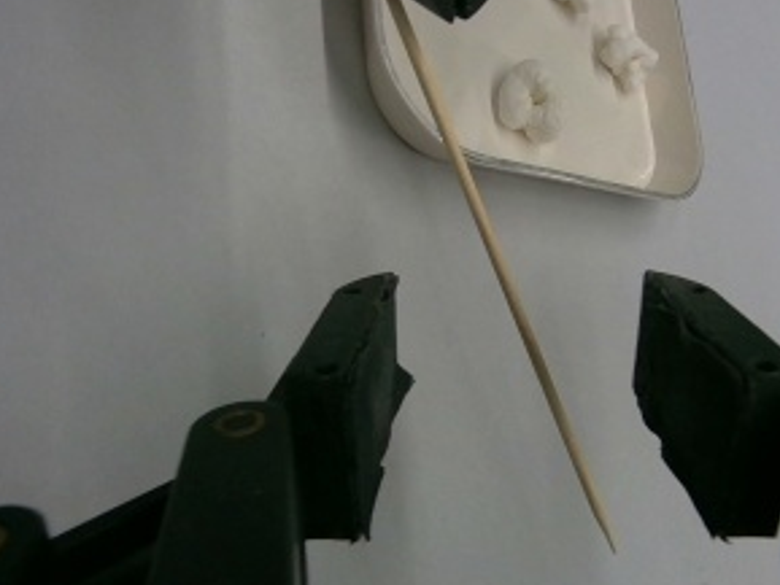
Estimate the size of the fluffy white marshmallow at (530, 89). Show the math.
Actual span ≈ 2.4 cm
Edges: (530, 60), (530, 138)
Span in the image = 138 − 60 = 78 px
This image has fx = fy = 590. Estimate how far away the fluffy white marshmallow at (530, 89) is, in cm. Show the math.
Distance from the camera = focal length × actual span / span in the image = 590 × 2.4 / 78 = 18.2 cm
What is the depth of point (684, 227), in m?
0.254
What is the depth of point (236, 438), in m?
0.062
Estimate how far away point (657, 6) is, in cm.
24.8
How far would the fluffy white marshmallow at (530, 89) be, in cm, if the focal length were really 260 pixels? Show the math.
Distance from the camera = focal length × actual span / span in the image = 260 × 2.4 / 78 = 8.0 cm
